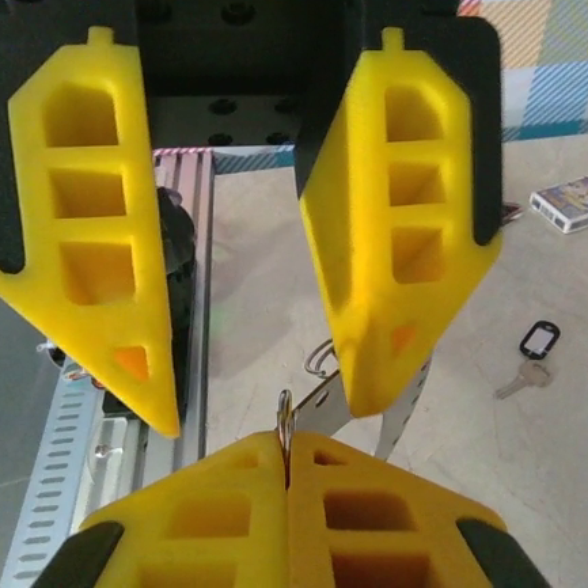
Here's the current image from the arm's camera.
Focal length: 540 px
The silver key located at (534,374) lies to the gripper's right.
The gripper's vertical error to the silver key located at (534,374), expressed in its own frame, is 203 mm down.
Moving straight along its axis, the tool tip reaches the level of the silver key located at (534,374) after 286 mm.
